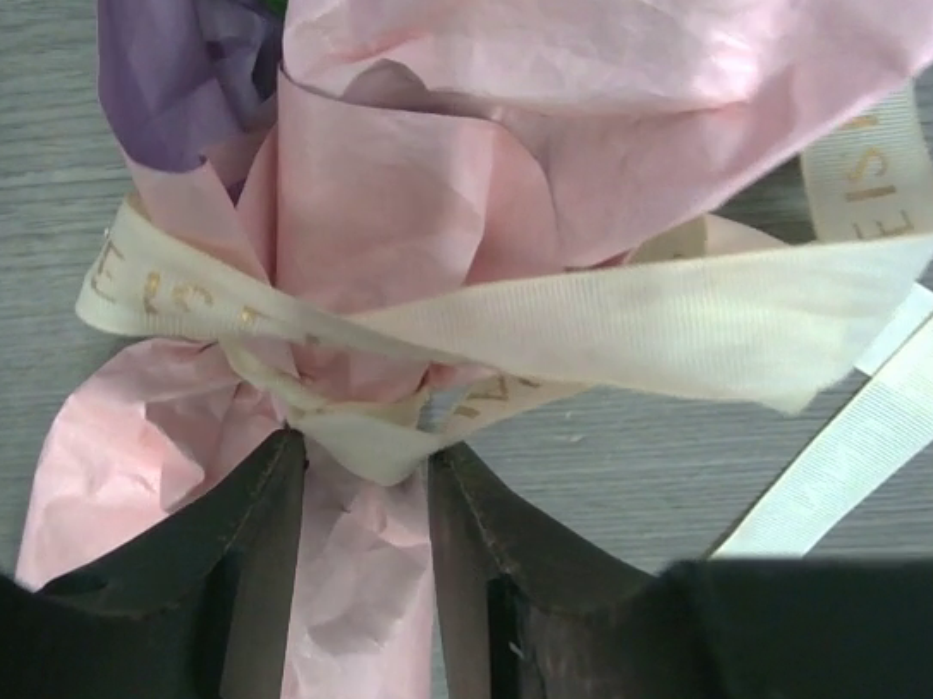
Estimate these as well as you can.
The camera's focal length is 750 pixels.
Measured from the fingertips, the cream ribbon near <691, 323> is 0.07 m away.
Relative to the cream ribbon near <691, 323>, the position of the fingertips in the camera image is lower.
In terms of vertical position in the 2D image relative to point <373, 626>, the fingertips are further up.
